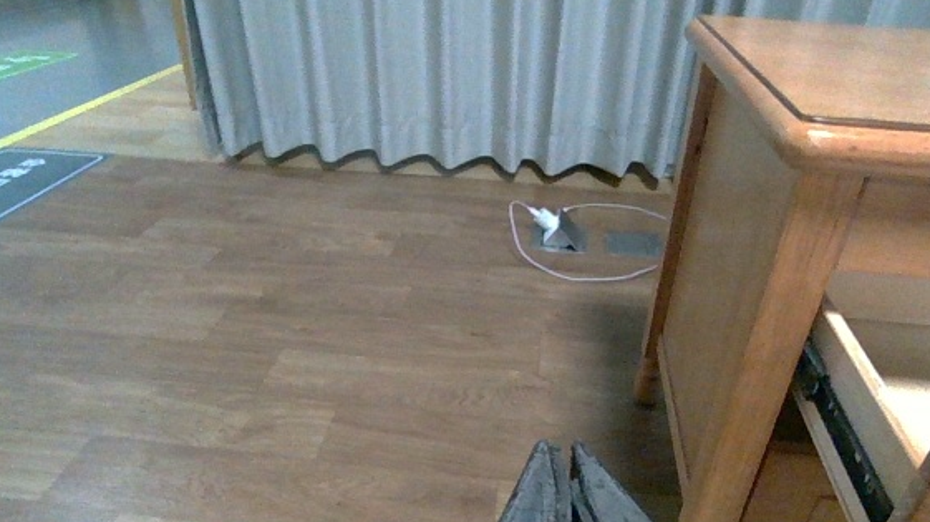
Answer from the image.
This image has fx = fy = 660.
Distance the end effector must still advance to draw even with the drawer located at (x=915, y=454)?
=> about 176 millimeters
distance left right from fingers to the drawer located at (x=915, y=454)?
=> 206 millimeters to the right
